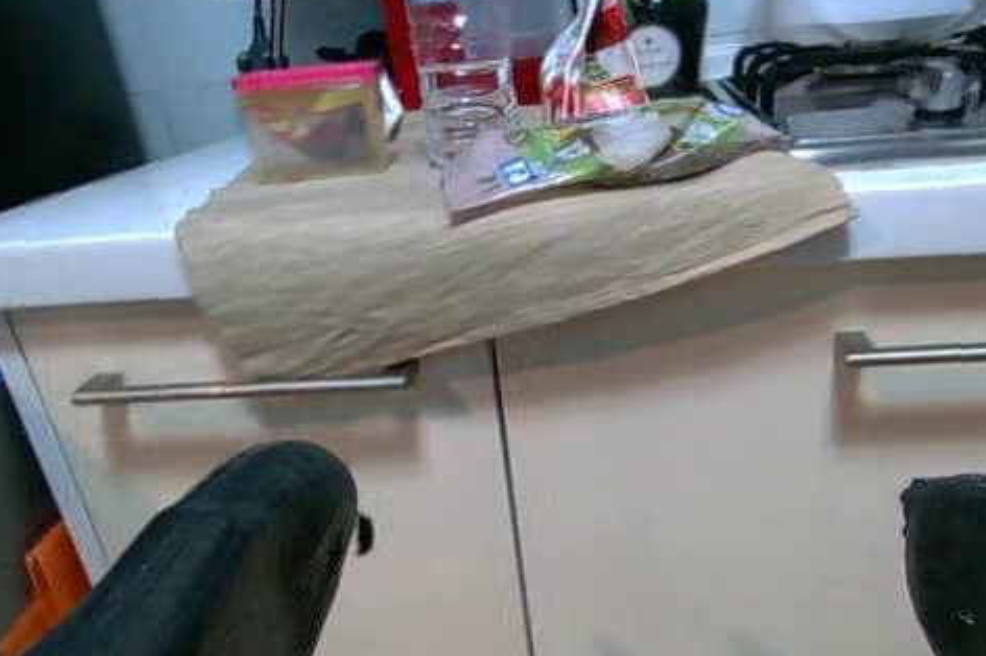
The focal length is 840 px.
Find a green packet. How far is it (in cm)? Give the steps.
Location: (665, 141)
Opposite edges: (443, 181), (759, 119)
Size in pixels = sqrt((759 - 443)**2 + (181 - 119)**2) = 322 px
Physical size ~ 16.5 cm
Distance = focal length * physical size / size in pixels = 840 * 16.5 / 322 = 43.0 cm
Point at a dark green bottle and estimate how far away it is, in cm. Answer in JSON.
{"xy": [669, 5], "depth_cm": 72.9}
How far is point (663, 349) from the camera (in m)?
0.431
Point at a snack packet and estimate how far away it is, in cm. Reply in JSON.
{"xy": [590, 67], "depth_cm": 50.4}
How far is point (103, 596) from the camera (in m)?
0.066
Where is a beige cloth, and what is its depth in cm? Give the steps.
Location: (347, 276)
Opposite edges: (196, 296), (815, 166)
Size in pixels = sqrt((815 - 196)**2 + (296 - 166)**2) = 633 px
Physical size ~ 30.8 cm
Distance = focal length * physical size / size in pixels = 840 * 30.8 / 633 = 40.9 cm
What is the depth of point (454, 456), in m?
0.471
